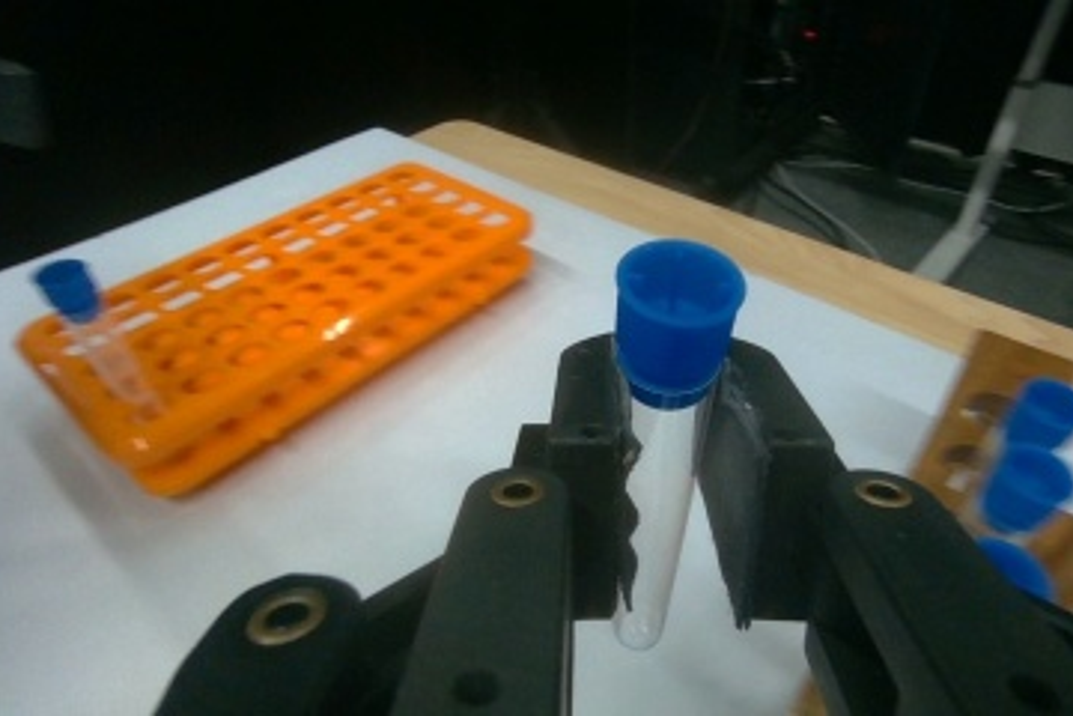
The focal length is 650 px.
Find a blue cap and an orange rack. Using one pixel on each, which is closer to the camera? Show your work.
Blue cap: at (681, 281), depth ≈ 6.9 cm
Orange rack: at (275, 317), depth ≈ 32.1 cm
Depths: 6.9 < 32.1
Closer: blue cap
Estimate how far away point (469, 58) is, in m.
1.545
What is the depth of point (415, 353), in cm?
36.8
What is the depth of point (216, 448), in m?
0.290
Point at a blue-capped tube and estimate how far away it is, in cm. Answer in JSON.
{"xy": [67, 281], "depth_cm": 22.2}
